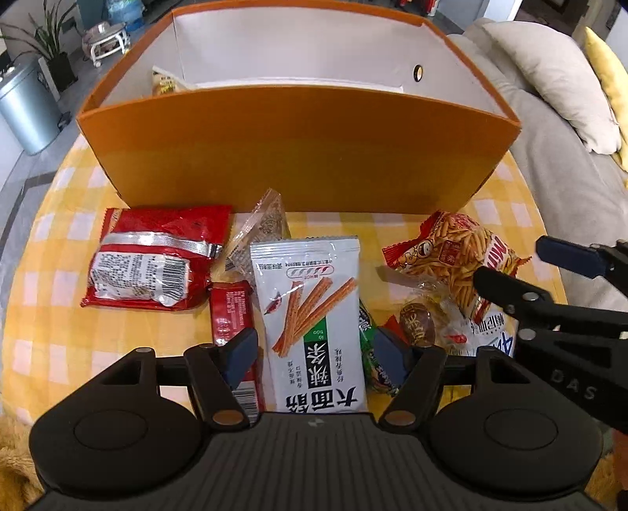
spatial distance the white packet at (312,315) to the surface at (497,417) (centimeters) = 11.9
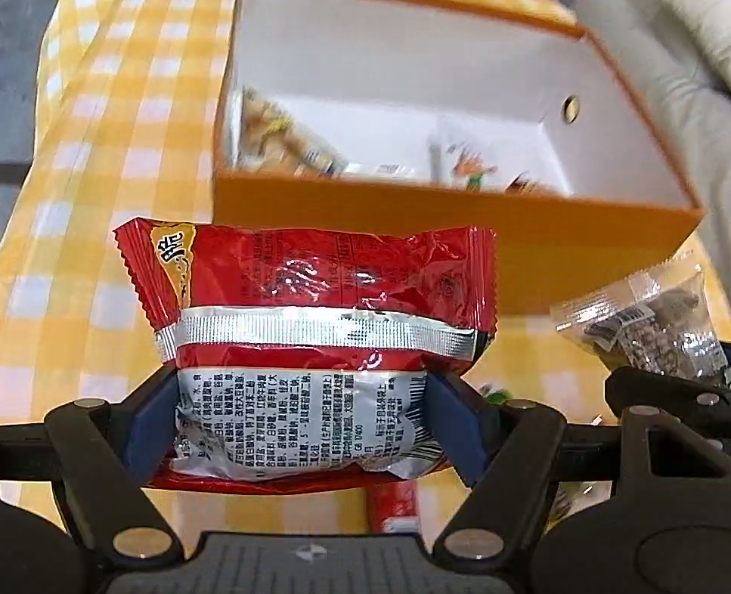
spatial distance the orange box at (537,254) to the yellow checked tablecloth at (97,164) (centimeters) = 31.0
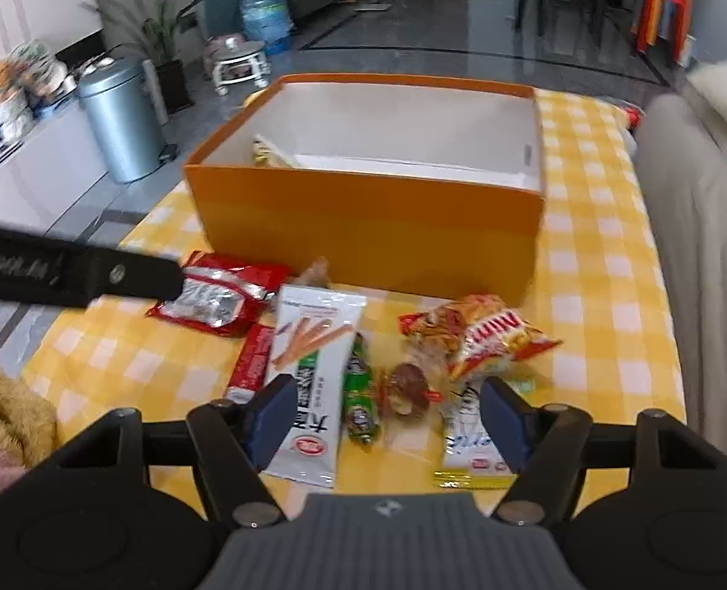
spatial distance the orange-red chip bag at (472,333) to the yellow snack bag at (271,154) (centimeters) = 28.1
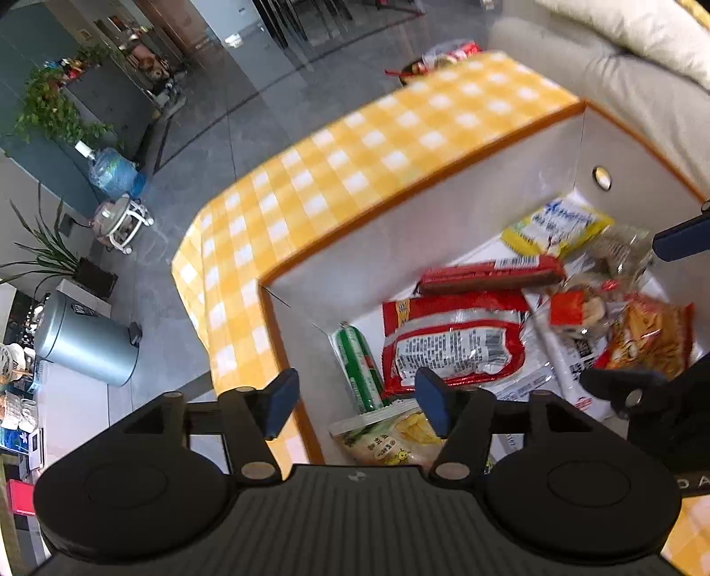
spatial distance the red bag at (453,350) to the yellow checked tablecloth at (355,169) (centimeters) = 27.4
